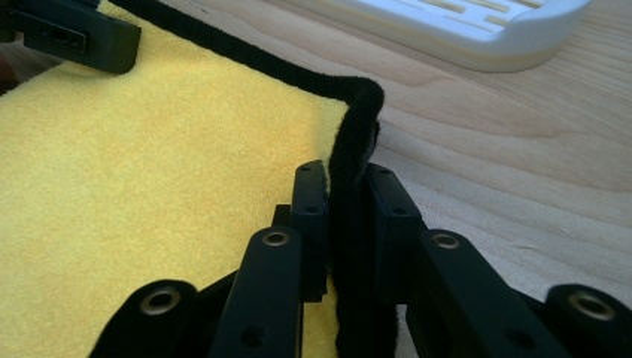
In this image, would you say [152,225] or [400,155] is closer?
[152,225]

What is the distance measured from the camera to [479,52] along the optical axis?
13.2 cm

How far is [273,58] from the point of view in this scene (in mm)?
138

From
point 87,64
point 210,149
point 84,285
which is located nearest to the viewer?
point 84,285

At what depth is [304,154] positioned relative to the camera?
0.342 feet

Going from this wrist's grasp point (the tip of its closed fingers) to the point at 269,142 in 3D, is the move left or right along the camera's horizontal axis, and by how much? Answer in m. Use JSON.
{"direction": "left", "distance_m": 0.024}

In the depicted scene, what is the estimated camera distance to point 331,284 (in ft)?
0.265

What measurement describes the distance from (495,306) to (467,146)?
3.28 inches

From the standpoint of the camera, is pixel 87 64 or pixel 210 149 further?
pixel 87 64

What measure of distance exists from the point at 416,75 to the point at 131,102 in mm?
120

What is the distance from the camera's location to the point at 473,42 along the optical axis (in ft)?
0.427

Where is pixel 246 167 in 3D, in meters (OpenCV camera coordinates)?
(-0.022, -0.003, 0.103)

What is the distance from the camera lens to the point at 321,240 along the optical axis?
0.243ft

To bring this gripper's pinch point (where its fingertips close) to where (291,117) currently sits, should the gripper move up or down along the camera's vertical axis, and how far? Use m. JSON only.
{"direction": "up", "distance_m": 0.029}

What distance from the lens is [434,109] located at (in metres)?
0.132

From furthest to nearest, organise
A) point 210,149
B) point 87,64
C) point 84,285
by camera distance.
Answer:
point 87,64 → point 210,149 → point 84,285

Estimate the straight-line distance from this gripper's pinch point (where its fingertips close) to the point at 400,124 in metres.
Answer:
0.042

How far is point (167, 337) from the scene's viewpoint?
4.9cm

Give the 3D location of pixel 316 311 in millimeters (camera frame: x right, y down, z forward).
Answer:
(0, 32, 79)

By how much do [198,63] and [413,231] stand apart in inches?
4.70

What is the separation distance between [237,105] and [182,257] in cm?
6.1

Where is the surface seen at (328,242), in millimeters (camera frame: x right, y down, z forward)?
(3, 16, 80)

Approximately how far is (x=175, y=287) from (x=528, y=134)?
0.128 m

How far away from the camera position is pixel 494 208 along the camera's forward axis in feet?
0.357

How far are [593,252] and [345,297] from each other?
0.081m

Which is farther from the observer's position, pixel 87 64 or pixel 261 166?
pixel 87 64

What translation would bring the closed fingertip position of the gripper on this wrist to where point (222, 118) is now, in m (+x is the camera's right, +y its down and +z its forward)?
(-0.043, -0.029, 0.007)
